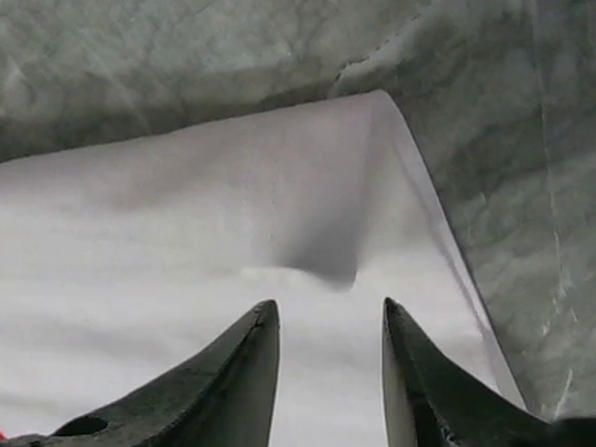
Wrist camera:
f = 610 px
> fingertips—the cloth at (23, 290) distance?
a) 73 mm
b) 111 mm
b)
